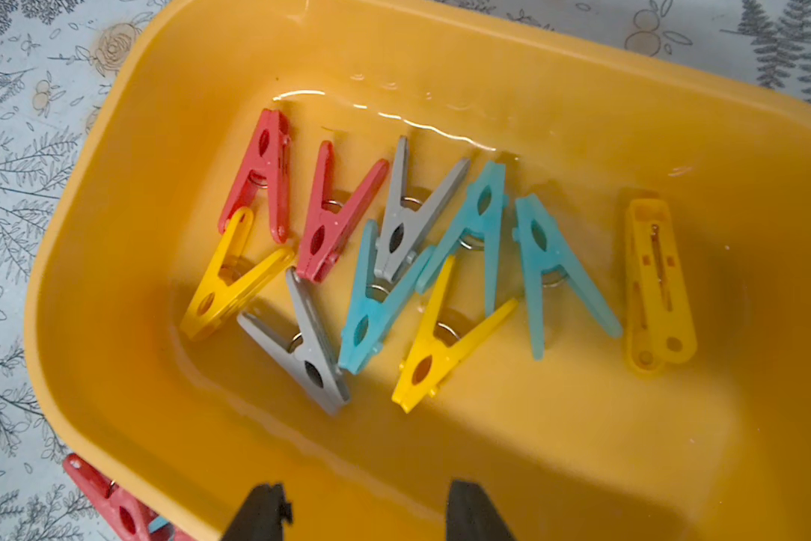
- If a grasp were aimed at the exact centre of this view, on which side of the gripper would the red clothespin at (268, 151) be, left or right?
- Left
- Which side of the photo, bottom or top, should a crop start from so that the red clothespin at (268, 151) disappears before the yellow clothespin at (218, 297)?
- Top
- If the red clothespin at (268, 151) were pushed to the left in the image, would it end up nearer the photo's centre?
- No
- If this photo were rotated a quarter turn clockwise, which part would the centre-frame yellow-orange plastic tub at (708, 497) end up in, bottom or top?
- Bottom
